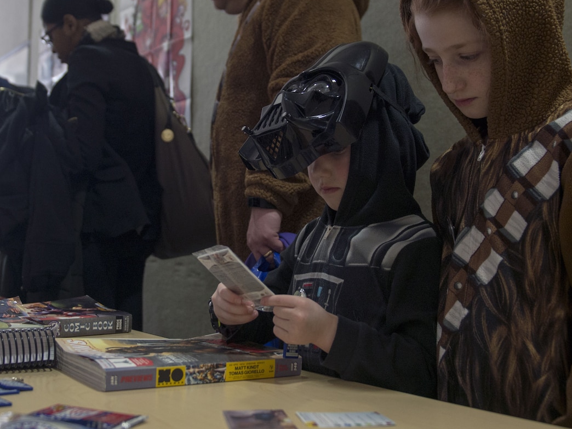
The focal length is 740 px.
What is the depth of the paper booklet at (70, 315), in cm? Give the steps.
Edges: (33, 320), (129, 313)
True size ≈ 19.3 cm
Size in the image = √((129 - 33)² + (320 - 313)²) = 96 px
Distance from the camera = focal length × true size / size in the image = 740 × 19.3 / 96 = 148.8 cm
